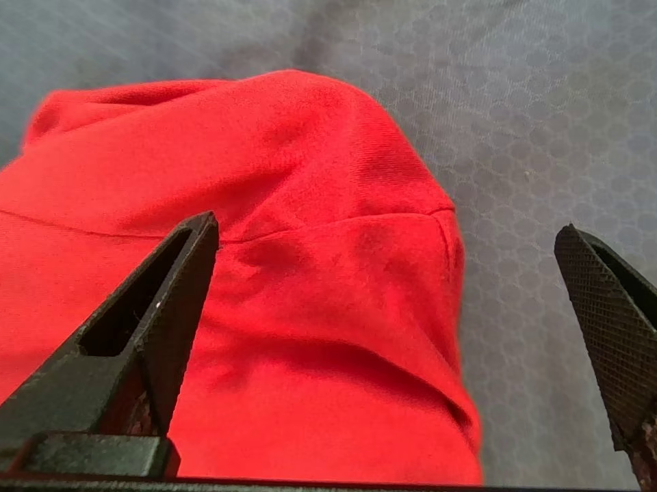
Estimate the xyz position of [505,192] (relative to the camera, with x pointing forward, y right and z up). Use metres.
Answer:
(0.139, 0.057, 0.017)

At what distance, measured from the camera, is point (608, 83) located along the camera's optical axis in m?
0.133

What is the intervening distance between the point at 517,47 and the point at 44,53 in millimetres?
162

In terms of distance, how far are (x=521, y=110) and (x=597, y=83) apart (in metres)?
0.024

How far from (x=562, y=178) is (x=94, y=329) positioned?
133 millimetres

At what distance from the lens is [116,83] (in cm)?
15.7

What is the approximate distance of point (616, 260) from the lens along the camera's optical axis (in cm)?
9.1

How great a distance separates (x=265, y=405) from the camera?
13.6cm

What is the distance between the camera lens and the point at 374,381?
136mm

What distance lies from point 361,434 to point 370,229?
0.062 meters

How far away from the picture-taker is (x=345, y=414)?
5.26 inches

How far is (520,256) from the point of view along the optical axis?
13.7 centimetres

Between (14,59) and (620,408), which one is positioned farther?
(14,59)

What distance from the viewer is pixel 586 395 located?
0.133 meters

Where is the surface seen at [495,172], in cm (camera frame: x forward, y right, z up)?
(13.9, 5.4, 2.4)

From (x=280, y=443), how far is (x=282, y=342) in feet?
0.098

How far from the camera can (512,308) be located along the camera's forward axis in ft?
0.450

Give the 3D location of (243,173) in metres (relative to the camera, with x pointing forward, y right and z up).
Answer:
(0.139, -0.027, 0.023)

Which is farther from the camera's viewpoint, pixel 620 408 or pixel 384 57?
pixel 384 57

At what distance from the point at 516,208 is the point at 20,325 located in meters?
0.160
